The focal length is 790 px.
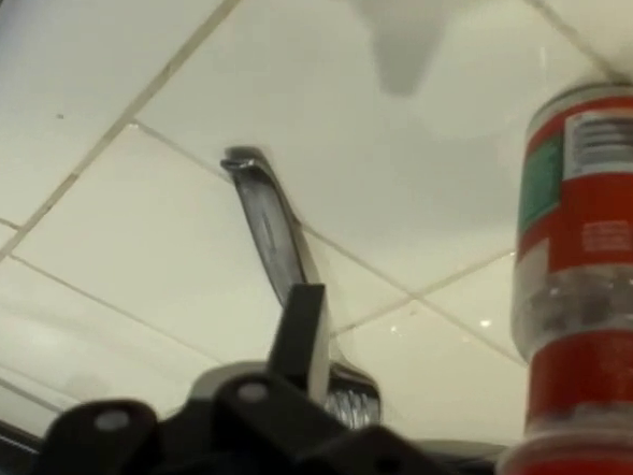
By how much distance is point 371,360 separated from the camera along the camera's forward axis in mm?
335

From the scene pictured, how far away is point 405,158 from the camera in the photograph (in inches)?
9.00

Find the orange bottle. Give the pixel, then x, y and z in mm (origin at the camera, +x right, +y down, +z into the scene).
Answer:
[615, 188], at (63, -10, 162)

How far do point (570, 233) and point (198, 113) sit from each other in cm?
11.8

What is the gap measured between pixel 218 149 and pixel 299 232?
0.044m

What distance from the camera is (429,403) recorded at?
1.169 ft

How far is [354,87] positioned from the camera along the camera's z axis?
0.210 m

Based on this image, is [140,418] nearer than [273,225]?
Yes

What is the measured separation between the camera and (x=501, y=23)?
183 mm

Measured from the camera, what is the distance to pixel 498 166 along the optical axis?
0.223m

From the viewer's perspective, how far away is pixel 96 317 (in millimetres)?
349

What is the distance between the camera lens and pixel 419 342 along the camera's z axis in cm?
31.3

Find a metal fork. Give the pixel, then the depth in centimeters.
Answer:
(272, 220), 25.9 centimeters

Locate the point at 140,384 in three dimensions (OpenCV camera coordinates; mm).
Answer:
(-85, 71, 399)

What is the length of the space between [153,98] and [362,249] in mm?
87

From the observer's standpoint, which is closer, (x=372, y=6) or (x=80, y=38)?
(x=372, y=6)

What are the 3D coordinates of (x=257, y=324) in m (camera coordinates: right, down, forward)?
(-0.024, 0.035, 0.327)

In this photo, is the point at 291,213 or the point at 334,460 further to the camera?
the point at 291,213
